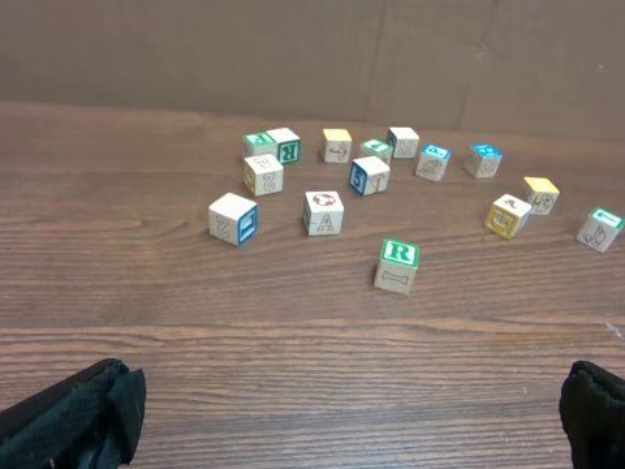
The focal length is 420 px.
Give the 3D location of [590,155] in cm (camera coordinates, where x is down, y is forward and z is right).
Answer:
(-11.9, 61.1, 42.0)

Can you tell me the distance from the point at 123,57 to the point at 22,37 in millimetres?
115

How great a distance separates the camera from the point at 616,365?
302mm

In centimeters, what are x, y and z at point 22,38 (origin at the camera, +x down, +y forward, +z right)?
(-24.0, 53.7, -35.4)

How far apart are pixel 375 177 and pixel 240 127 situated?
0.711 feet

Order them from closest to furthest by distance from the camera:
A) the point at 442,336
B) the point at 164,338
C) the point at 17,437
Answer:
the point at 17,437
the point at 164,338
the point at 442,336

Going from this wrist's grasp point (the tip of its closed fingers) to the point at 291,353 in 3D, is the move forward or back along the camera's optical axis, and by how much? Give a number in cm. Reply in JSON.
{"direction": "forward", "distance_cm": 19.3}

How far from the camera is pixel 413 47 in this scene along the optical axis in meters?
0.56

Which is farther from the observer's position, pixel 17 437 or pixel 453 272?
pixel 453 272

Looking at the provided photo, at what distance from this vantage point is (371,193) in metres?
0.46

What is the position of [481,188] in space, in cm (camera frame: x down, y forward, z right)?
(-5.6, 49.7, 20.3)

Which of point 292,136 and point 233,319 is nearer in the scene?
point 233,319

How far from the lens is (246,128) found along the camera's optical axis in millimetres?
566

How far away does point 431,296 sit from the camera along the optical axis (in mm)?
343

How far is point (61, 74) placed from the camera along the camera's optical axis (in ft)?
1.85

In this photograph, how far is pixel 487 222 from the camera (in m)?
0.43

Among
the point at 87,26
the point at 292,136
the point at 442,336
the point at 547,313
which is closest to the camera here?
the point at 442,336

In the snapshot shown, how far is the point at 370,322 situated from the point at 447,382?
69 mm

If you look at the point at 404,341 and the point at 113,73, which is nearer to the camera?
the point at 404,341

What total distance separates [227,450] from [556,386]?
0.22 m

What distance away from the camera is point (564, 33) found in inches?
22.16

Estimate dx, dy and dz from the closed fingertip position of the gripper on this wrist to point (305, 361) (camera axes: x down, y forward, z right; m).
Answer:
(0.051, 0.189, -0.009)

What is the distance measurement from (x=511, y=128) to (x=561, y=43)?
0.432ft

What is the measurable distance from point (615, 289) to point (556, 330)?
99 millimetres

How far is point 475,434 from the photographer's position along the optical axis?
0.826 feet

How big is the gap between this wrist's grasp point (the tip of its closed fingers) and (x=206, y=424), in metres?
0.18

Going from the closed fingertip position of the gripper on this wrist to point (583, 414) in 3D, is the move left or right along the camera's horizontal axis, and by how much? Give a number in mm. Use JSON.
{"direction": "right", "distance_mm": 51}
